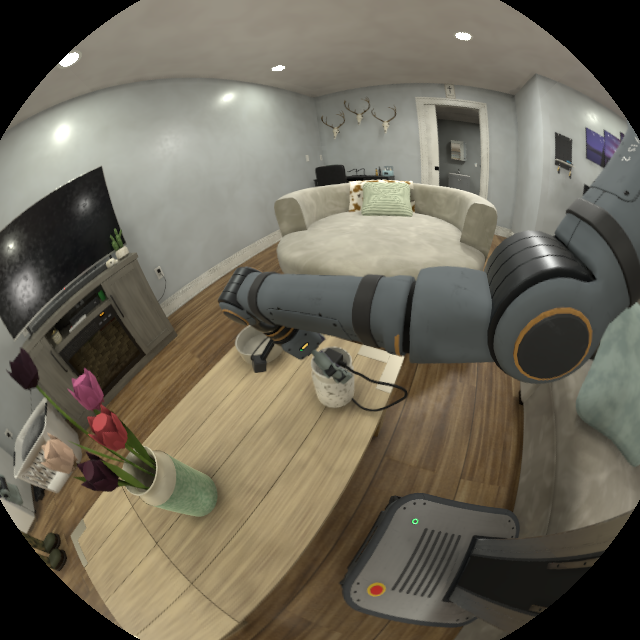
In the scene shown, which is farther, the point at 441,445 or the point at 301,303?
the point at 441,445

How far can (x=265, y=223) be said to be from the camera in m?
2.73

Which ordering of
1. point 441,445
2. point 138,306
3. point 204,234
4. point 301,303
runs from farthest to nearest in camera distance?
point 204,234
point 138,306
point 441,445
point 301,303

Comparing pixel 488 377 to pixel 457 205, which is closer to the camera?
pixel 488 377

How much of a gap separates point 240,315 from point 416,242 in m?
1.10

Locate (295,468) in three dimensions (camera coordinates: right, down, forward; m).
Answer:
(-0.052, 0.313, 0.393)

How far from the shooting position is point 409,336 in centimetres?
15.3

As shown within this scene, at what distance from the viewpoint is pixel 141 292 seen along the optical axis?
3.998 ft

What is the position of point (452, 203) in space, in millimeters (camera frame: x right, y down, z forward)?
(993, -873, 1291)

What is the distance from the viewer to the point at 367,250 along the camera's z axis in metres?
1.03

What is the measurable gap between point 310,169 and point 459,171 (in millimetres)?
4296

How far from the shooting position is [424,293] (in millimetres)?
136

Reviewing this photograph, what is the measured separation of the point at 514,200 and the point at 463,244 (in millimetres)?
2818

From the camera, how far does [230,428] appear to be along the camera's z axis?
1.570 feet

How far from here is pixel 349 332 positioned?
192mm

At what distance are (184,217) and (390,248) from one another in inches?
76.78

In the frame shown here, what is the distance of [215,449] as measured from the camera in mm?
432

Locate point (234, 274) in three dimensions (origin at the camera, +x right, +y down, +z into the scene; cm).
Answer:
(-11.5, -6.1, 27.7)

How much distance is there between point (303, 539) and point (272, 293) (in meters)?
0.44

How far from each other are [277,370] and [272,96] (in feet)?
11.77

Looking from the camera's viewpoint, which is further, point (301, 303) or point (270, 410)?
point (270, 410)

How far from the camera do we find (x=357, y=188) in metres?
1.72

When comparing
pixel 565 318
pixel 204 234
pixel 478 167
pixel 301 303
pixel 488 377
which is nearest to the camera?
pixel 565 318
